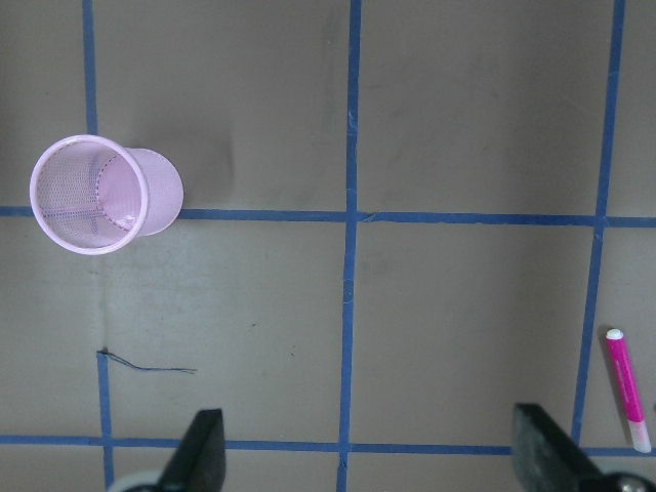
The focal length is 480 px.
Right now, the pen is 40.9 cm from the gripper tips.
